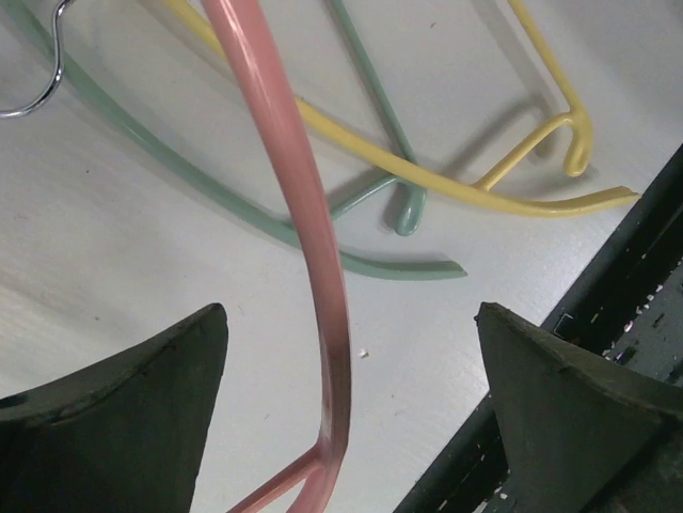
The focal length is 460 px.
Question: Find the distance between pixel (x=233, y=450) and the camera.
1. 228 mm
2. 422 mm
Answer: 1. 228 mm

Question: Estimate how far from the lens pixel (x=682, y=392) is.
1. 76 mm
2. 42 mm
Answer: 1. 76 mm

Question: Quick one: depth of pixel (x=15, y=80)?
1. 399 mm
2. 38 mm
3. 182 mm
4. 83 mm
Answer: 3. 182 mm

Question: What depth does the camera see pixel (x=639, y=181) at?
1. 231 mm
2. 148 mm
3. 360 mm
Answer: 1. 231 mm

Question: Please verify whether the lens is less than 300 mm from pixel (x=447, y=177).
1. No
2. Yes
Answer: 2. Yes

Question: how far is pixel (x=639, y=181) from pixel (x=682, y=392) in real life
1. 402 mm
2. 193 mm
3. 839 mm
Answer: 2. 193 mm

